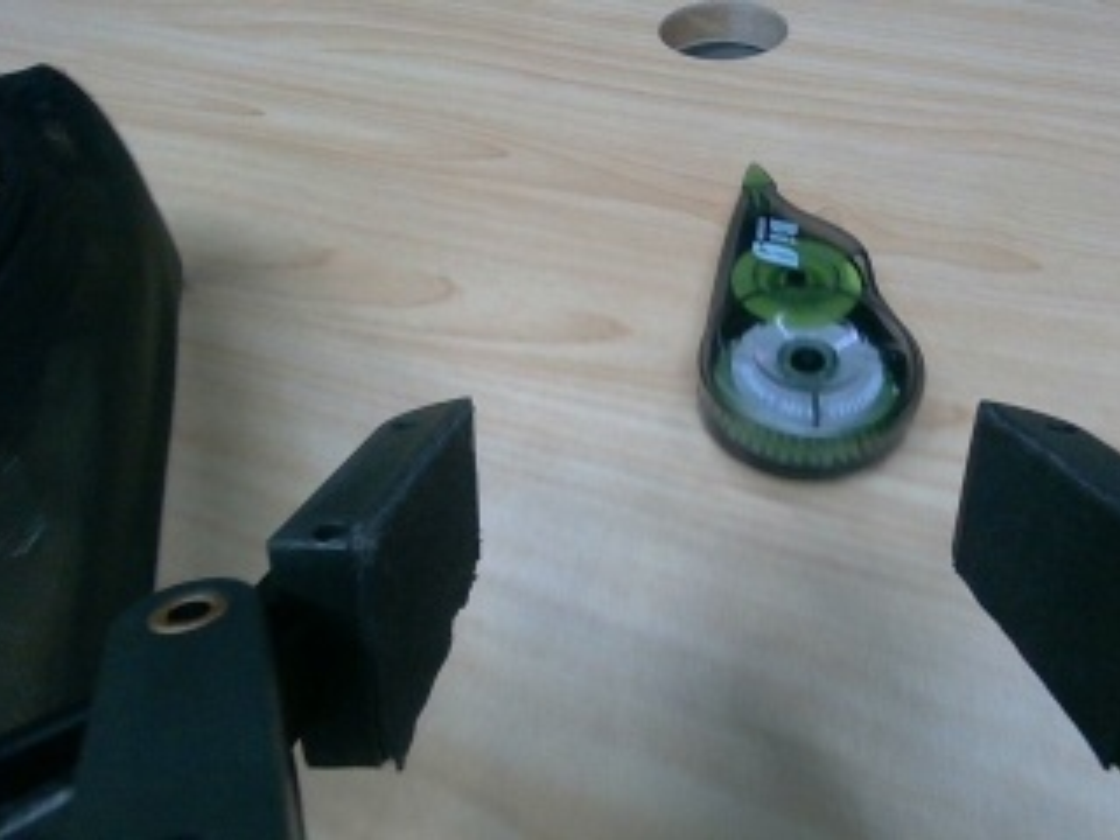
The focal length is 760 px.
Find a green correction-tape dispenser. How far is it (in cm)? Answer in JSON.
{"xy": [810, 358], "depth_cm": 16.6}
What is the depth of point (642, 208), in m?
0.226
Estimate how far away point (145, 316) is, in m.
0.129
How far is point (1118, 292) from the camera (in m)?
0.195
